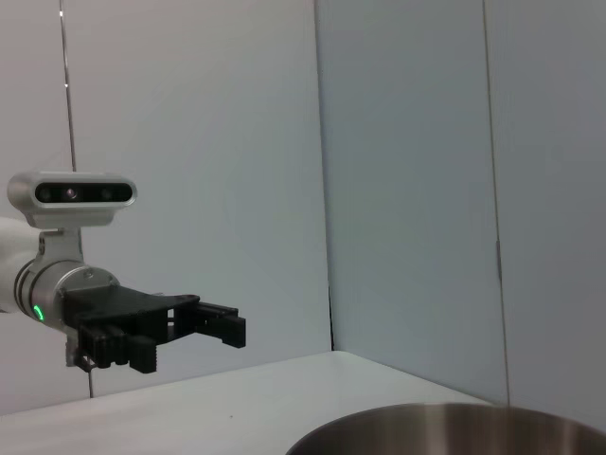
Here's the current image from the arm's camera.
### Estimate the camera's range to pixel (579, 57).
Depth: 57.7 centimetres.

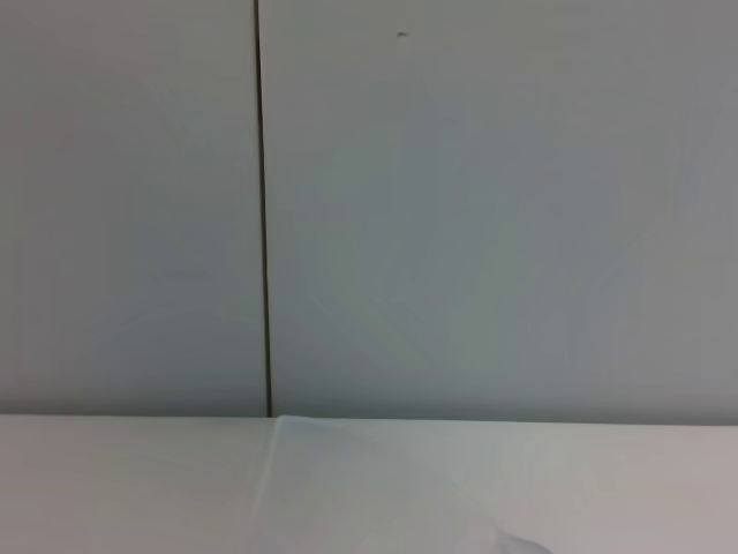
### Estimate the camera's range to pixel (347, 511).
Depth: 31.4 centimetres.

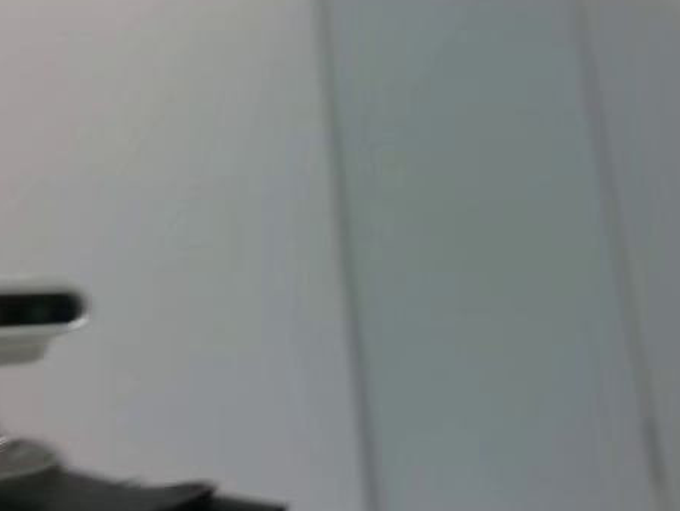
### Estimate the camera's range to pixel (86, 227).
Depth: 87.2 centimetres.

